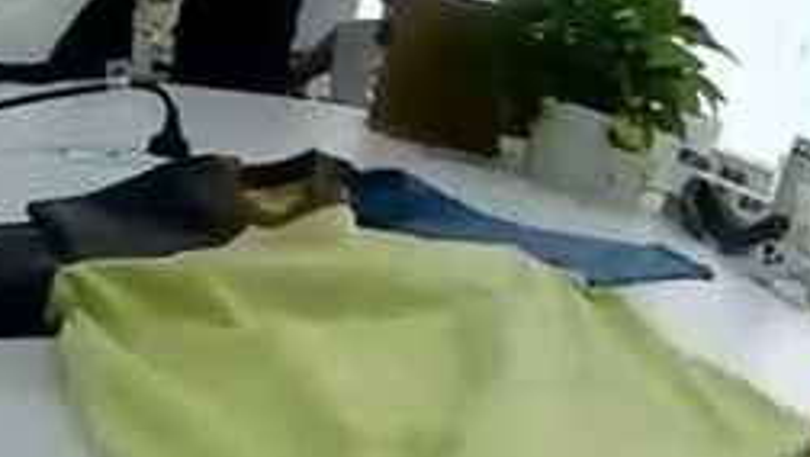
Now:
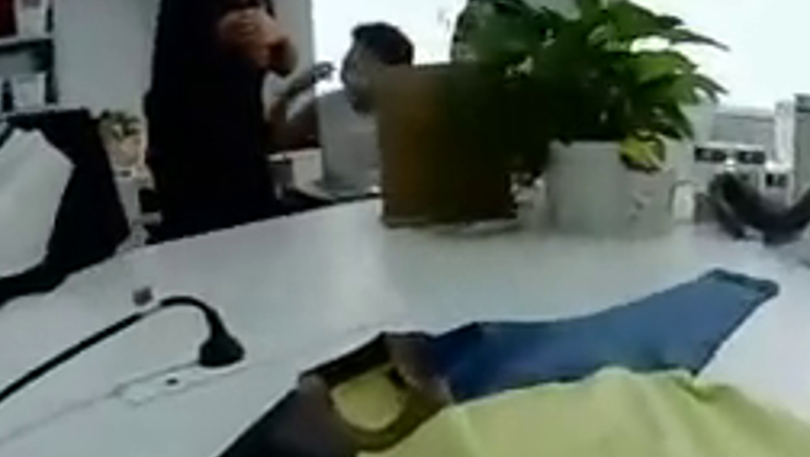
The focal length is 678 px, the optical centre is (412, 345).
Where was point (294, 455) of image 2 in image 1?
[190, 201]
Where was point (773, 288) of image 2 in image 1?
[707, 273]
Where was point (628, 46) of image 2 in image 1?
[647, 33]
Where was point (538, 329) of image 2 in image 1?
[458, 207]
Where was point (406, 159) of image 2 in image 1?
[406, 71]
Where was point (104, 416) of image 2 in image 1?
[43, 159]
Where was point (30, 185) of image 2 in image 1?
out of view
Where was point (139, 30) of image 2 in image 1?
out of view
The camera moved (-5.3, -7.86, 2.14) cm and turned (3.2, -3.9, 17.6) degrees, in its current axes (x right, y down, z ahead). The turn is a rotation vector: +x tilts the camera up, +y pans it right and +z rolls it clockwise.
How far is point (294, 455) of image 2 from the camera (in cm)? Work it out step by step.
In image 1: (190, 201)
Lens distortion: too large to triangulate
Estimated depth ~ 34.1 cm
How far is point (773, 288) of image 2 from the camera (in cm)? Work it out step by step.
In image 1: (707, 273)
Lens distortion: too large to triangulate
Estimated depth ~ 62.4 cm
